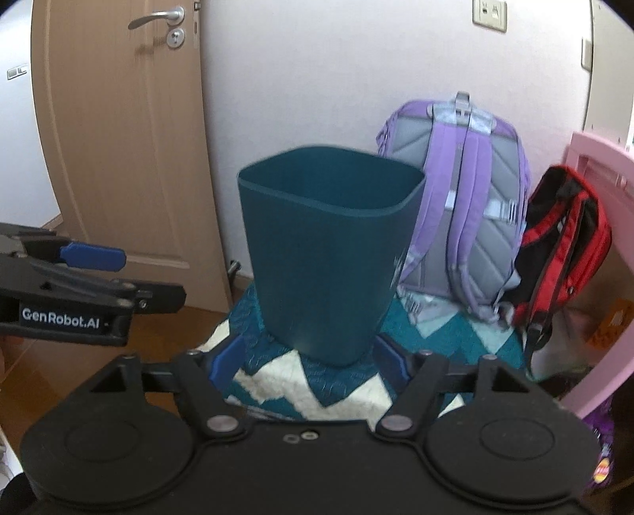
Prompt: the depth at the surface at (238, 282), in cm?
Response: Looks like 113.9 centimetres.

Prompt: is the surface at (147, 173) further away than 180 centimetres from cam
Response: No.

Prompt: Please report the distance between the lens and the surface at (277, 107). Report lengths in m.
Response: Roughly 0.691 metres from the viewpoint.

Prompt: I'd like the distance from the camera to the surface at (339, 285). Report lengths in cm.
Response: Roughly 34.5 centimetres from the viewpoint.

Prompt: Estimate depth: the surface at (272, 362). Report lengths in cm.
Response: Close to 47.1 centimetres.

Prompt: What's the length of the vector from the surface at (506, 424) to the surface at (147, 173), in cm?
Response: About 92.8 centimetres apart.

